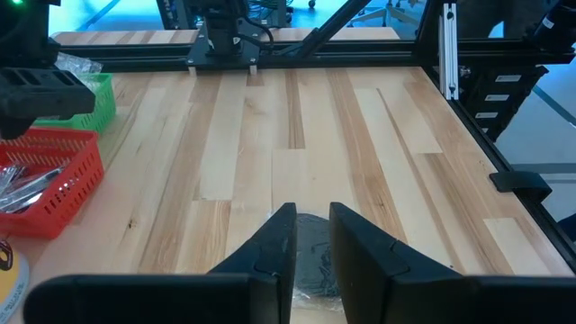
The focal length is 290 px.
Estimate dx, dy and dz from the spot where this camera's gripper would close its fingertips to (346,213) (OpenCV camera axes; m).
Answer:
(0.008, -0.003, -0.015)

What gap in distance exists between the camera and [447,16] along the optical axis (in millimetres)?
453

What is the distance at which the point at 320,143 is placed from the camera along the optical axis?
38.4 centimetres

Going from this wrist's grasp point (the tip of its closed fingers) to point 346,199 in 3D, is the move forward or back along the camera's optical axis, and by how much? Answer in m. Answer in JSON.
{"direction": "forward", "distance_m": 0.211}

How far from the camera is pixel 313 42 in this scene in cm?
50.5

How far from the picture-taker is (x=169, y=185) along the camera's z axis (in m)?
0.335

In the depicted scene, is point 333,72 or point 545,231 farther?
point 333,72

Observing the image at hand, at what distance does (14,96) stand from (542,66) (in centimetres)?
74.1

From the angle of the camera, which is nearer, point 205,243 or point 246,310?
point 246,310

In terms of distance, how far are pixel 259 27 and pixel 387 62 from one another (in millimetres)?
242

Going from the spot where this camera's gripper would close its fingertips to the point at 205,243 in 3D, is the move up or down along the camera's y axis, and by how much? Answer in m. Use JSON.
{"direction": "down", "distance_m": 0.057}

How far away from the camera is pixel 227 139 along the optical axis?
391mm

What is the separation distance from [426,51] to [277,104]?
0.942 ft

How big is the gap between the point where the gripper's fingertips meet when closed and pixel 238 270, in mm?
55

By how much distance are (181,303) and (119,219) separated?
318 mm

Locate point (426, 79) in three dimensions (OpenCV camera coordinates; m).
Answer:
(0.234, -0.147, 0.499)

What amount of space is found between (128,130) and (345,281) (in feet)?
1.342

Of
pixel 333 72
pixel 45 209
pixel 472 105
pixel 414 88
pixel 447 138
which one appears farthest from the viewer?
pixel 472 105

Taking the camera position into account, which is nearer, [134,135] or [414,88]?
[134,135]

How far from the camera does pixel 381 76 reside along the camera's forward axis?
50.4 cm

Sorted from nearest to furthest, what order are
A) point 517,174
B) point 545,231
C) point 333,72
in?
1. point 545,231
2. point 517,174
3. point 333,72

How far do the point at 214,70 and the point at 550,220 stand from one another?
1.686 feet

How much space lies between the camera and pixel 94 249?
10.99 inches

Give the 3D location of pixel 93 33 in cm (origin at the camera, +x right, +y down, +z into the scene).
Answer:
(-43.9, -29.3, 64.2)

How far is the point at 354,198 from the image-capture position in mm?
321

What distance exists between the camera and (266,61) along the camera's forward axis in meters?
0.518

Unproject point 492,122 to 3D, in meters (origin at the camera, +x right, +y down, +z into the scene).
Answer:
(0.428, -0.089, 0.610)
